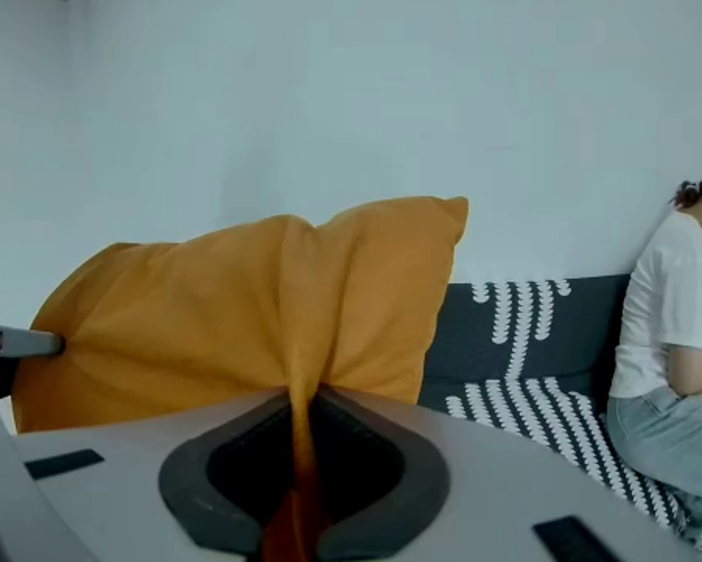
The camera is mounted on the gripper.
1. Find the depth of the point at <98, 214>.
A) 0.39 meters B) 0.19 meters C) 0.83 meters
C
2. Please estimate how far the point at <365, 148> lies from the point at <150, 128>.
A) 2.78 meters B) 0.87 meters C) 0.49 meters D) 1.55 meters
B
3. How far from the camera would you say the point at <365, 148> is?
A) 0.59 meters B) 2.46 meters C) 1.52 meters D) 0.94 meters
A
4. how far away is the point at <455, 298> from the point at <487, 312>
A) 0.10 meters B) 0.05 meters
A
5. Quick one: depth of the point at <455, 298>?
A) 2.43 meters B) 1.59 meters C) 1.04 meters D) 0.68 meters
D
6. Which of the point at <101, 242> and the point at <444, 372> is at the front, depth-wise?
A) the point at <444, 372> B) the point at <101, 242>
A
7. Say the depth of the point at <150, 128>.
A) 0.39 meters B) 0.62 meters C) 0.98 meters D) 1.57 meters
B
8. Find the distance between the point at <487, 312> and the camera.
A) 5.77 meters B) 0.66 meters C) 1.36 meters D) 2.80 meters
B
